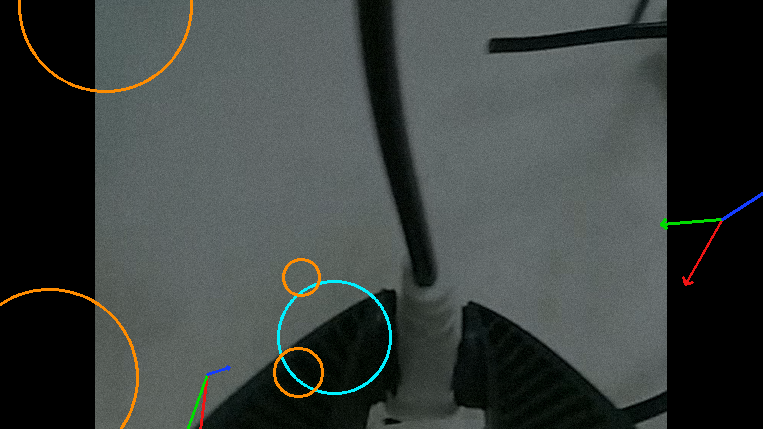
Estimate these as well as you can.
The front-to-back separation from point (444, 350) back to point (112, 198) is 23.7 cm.
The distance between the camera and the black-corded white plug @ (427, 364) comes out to 12.7 cm.
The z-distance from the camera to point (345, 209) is 29.4 cm.
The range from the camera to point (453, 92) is 30.3 cm.
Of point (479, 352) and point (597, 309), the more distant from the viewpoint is point (597, 309).
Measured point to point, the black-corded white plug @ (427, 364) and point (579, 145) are 16.0 cm apart.
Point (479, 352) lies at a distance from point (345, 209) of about 17.9 cm.
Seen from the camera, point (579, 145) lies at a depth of 26.2 cm.
